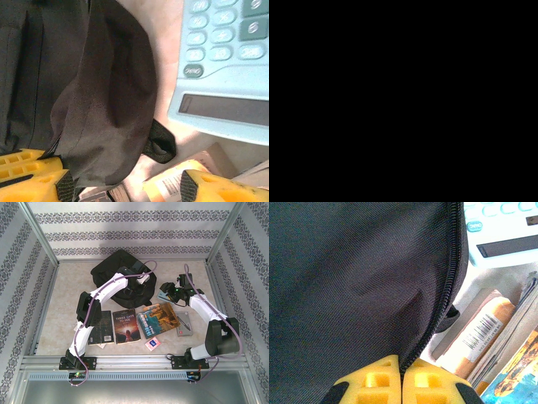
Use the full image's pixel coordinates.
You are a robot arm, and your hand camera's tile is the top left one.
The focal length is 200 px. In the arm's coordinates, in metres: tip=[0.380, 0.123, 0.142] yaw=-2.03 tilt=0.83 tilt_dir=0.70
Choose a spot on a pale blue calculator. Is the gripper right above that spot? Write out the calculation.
Pale blue calculator: at (236, 57)
Where the gripper would land: (205, 137)
Gap right in the image ≈ 0.012 m
Gap up in the image ≈ 0.061 m
Image right, in the arm's axes = (cos(yaw), sin(yaw)) = (cos(-2.03), sin(-2.03)) = (-0.443, -0.896)
Image up, in the arm's axes = (-sin(yaw), cos(yaw)) = (0.896, -0.443)
Move = gap right * image right + gap up * image up = 0.012 * (-0.443, -0.896) + 0.061 * (0.896, -0.443) = (0.049, -0.038) m
Target = tip + move = (0.380, 0.123) + (0.049, -0.038) = (0.429, 0.085) m
Length of the move = sqrt(0.049^2 + (-0.038)^2) = 0.062 m
Lined up (within 0.02 m)? 0.062 >= 0.02, so no
